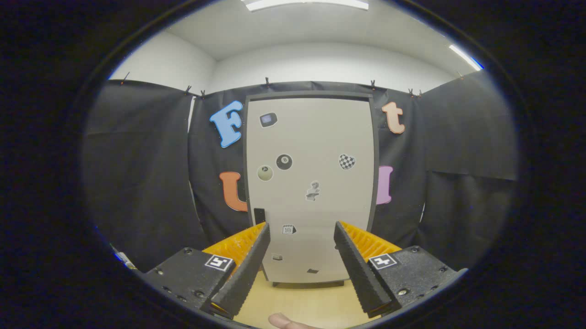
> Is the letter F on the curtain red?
No, it's blue.
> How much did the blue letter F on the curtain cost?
I can't tell the letter's price from what I see.
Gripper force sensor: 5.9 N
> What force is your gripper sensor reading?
5.9 N
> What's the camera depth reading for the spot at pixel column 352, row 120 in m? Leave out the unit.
0.370
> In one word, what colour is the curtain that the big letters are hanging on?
Black
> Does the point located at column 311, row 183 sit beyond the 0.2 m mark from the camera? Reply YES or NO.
YES.
